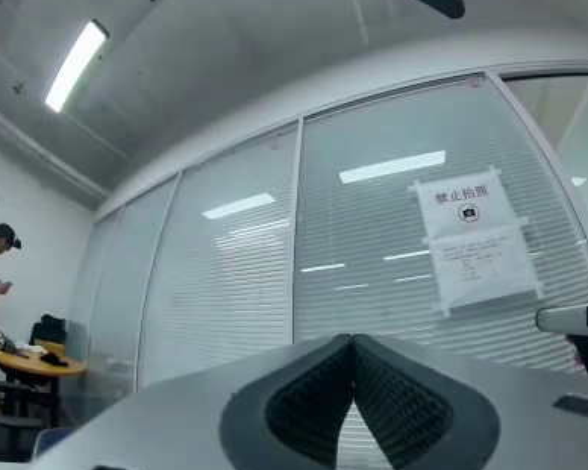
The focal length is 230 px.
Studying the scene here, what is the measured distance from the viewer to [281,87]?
1.602 m

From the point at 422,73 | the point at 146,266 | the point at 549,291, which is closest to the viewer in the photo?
the point at 549,291

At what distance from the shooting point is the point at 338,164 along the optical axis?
101.0cm

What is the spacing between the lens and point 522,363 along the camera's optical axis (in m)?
0.394

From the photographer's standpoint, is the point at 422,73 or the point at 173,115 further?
the point at 173,115

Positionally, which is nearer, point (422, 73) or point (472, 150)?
point (472, 150)

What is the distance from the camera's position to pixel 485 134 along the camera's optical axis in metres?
0.678

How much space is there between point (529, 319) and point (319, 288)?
713mm

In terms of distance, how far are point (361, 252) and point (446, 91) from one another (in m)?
0.945

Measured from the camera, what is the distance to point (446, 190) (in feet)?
2.259

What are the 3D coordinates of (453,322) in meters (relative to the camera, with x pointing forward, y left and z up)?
(0.549, -0.461, -0.273)

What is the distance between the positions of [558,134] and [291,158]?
1.314 metres

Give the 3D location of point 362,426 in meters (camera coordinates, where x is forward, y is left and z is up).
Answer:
(0.585, -0.181, -0.615)

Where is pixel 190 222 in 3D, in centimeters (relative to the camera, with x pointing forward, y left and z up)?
(147.0, 66.5, 7.7)

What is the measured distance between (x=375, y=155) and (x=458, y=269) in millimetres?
601

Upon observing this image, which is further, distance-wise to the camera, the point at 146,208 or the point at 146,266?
the point at 146,208

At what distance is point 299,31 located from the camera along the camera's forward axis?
169.5 cm

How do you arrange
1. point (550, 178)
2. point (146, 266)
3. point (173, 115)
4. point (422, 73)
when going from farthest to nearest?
point (173, 115) > point (146, 266) > point (422, 73) > point (550, 178)

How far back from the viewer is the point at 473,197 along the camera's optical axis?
62.2 cm

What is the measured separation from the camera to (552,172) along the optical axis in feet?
1.590

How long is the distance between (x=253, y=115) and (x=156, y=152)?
5.133ft

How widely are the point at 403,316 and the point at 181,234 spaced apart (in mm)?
1375

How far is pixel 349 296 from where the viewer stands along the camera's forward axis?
764mm
